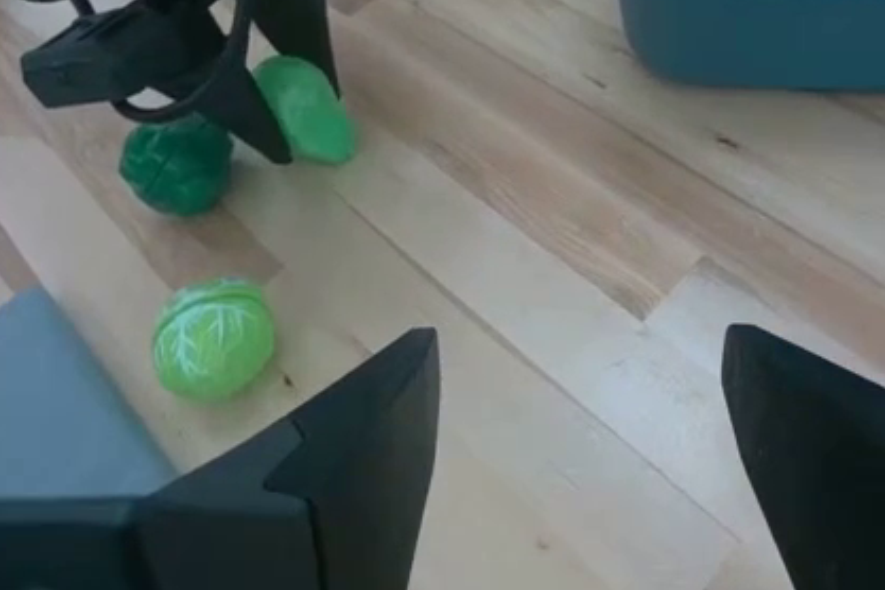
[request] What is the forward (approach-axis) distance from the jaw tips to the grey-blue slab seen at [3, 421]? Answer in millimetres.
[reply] 146mm
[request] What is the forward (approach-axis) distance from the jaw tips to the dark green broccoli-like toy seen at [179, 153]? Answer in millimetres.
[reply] 225mm
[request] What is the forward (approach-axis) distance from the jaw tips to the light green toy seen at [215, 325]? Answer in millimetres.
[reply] 146mm
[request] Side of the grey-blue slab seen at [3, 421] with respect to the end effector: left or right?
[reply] Left
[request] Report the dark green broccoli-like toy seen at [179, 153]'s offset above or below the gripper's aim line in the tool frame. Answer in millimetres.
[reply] Down by 24mm
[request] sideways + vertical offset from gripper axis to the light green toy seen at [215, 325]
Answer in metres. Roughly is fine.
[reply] Left by 0.13m / down by 0.07m
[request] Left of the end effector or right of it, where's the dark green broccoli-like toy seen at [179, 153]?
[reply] Left
